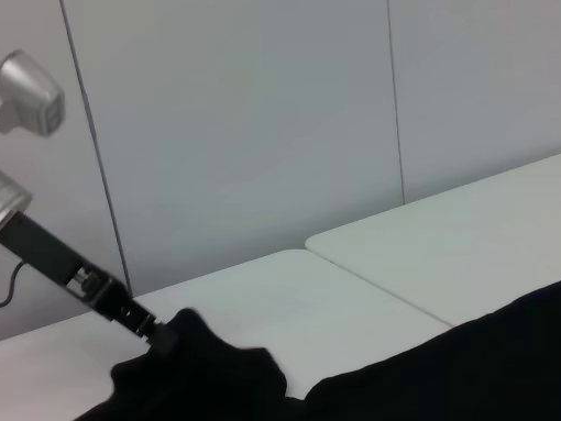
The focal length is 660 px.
I need to know: is the surface at [340, 330] nearer the camera than the surface at [87, 100] is? (yes/no)
yes
how far the surface at [311, 294] from the surface at [557, 44]
In metres, please.
roughly 0.569 metres
Which is nearest the camera out of the surface at [311, 294] and the surface at [353, 70]?
It's the surface at [311, 294].
Let me know the depth of the surface at [97, 71]. In metres, please.
About 0.694 metres from the camera.
please estimate depth for the surface at [509, 289]
In metres, please.
Somewhere near 0.621 metres.
I want to know how far the surface at [557, 44] is from the camera. In metres, please.
I'd estimate 0.960 metres.
